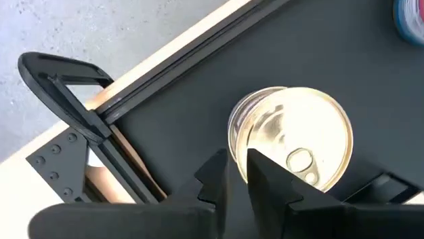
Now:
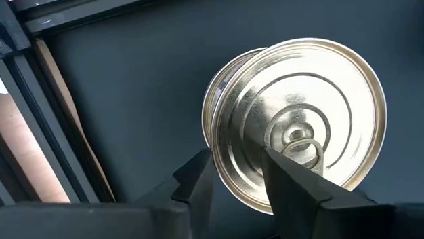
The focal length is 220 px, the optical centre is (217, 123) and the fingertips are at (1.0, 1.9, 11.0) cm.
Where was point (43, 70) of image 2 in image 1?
[118, 144]
